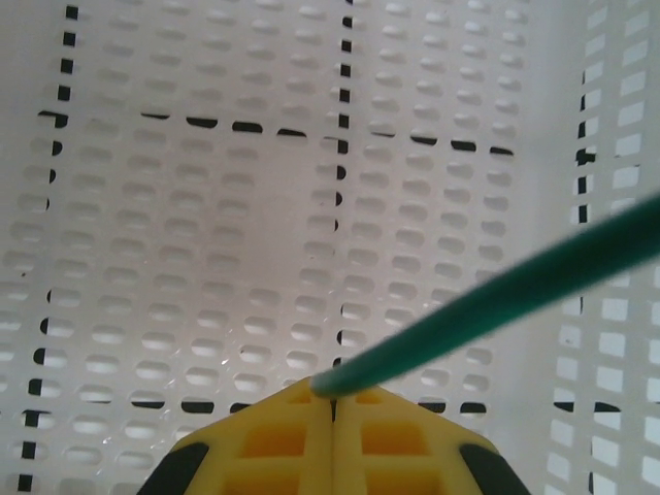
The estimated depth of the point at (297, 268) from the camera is 14.2 centimeters.
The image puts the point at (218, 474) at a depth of 5.7 centimeters.
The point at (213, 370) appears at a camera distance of 13.5 centimeters.
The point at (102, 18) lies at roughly 14.0 centimeters from the camera.
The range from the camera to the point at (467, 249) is 15.0 centimeters.
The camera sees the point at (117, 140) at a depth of 13.7 centimeters.
